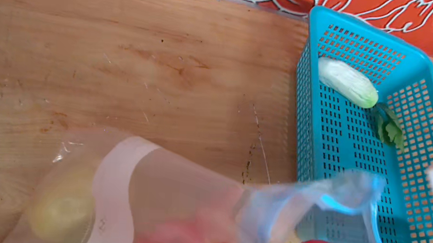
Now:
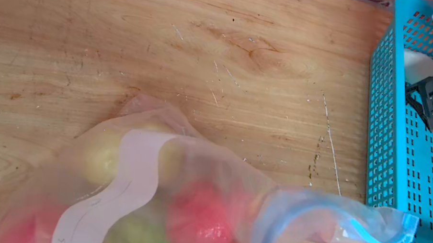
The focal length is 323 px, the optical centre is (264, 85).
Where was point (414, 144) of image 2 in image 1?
[338, 142]
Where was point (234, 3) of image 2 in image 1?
[163, 25]
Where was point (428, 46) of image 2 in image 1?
[344, 54]
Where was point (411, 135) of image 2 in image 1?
[336, 134]
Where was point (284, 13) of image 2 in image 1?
[213, 31]
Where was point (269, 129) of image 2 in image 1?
[202, 142]
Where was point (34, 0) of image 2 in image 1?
out of view
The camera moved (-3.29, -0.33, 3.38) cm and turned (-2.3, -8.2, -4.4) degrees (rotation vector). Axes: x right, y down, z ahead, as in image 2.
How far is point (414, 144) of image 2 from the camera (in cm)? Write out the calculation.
Match in image 1: (338, 142)
Lens distortion: small
Without the rotation = (338, 142) rotated by (2.3, 8.2, 4.4) degrees = (384, 138)
Parallax in x = 384 − 414 = -30 px
Pixels from centre = 384 − 264 = 120 px
Depth = (focal length × move right − pixels from centre × move ahead) / parallax = (323 × (-3.29) − 120 × 3.38) / (-30) = (-1062.67 − 405.6) / (-30) = -1468.27 / (-30) = 48.9 cm
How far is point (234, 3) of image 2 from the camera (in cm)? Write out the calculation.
Match in image 1: (163, 25)
Lens distortion: small, but non-square pixels can throw off triangulation
Depth by eye ≈ 47.8 cm
